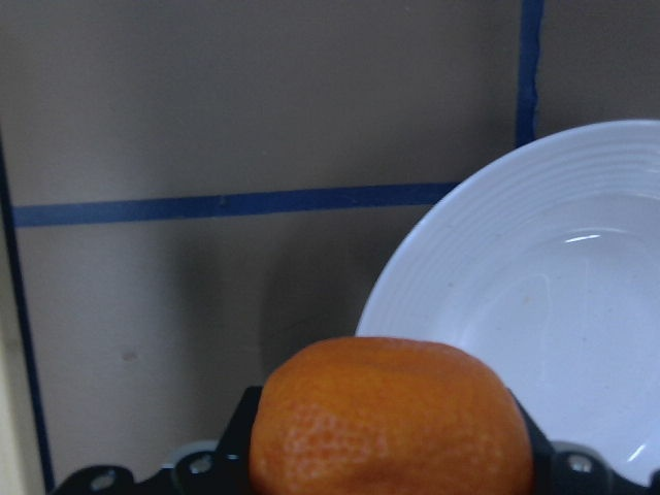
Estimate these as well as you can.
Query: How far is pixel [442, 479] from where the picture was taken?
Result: 10.9cm or so.
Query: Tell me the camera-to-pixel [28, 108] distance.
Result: Looks like 20.1cm.
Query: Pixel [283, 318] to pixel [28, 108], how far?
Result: It comes to 14.2cm.
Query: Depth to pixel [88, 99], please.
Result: Somewhere near 20.1cm.
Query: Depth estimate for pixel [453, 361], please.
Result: 13.3cm or so.
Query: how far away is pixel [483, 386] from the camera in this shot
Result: Roughly 12.5cm from the viewpoint.
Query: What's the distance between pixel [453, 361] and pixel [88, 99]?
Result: Close to 18.0cm.
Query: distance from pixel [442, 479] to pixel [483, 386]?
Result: They're about 2.7cm apart.
